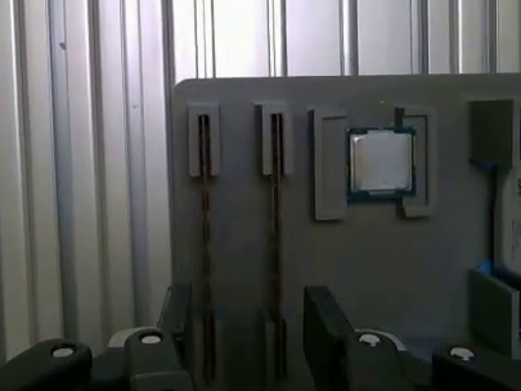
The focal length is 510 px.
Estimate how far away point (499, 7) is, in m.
0.277
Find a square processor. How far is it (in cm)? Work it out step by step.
Pixel: (382, 166)
Endpoints: (381, 129), (381, 200)
Size in the image = 200 - 129 = 71 px
Actual size ~ 3.7 cm
Depth = focal length * actual size / size in the image = 510 * 3.7 / 71 = 26.6 cm
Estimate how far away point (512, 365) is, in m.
0.099
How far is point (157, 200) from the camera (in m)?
0.275
